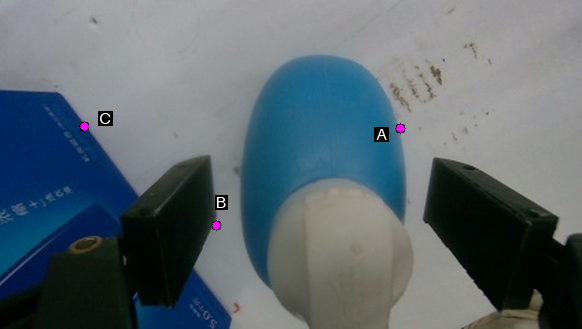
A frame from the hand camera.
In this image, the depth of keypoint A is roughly 10 inches.
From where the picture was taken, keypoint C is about 9 inches away.
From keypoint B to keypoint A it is 7 inches.
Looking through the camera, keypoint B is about 10 inches away.
